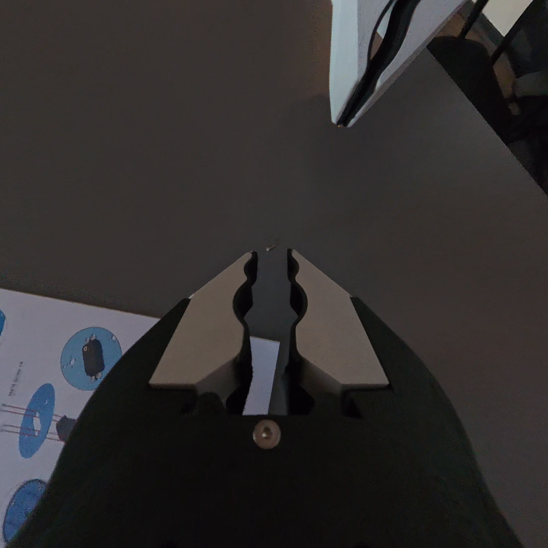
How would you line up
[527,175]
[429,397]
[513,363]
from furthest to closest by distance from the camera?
[527,175] > [513,363] > [429,397]

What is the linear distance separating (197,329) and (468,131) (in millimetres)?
246

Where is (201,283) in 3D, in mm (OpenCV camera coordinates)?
(-51, 7, 163)

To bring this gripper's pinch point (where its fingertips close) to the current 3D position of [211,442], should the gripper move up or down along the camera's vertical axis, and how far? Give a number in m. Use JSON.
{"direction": "down", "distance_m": 0.050}

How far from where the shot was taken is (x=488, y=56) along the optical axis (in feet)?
3.38

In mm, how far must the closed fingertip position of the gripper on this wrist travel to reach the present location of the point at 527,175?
205

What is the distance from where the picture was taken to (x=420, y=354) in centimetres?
15.6

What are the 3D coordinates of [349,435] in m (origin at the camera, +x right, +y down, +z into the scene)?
(0.016, 0.035, 0.050)

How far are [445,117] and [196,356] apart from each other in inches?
9.79

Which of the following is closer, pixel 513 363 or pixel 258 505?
pixel 258 505

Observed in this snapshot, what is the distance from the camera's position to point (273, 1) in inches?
7.94

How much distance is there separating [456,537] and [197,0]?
340mm

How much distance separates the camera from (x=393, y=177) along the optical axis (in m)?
0.18

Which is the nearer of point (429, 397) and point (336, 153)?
point (429, 397)

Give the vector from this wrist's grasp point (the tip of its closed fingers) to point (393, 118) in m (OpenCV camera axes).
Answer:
(0.096, -0.110, 0.031)

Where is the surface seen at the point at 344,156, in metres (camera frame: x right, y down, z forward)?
(0.055, -0.092, 0.179)

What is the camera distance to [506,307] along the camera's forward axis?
0.529ft

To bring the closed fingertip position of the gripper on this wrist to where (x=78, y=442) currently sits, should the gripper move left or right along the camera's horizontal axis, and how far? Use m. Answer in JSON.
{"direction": "left", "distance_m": 0.044}

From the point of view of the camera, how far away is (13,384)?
0.15 meters

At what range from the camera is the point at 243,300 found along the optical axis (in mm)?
100

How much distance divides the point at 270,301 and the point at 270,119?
0.475ft

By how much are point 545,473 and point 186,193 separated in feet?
1.00

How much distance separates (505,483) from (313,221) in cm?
20.8

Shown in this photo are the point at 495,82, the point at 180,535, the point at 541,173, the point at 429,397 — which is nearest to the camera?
the point at 180,535

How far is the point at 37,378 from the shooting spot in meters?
0.15

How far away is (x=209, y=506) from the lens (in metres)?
0.04

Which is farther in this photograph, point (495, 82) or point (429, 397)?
point (495, 82)
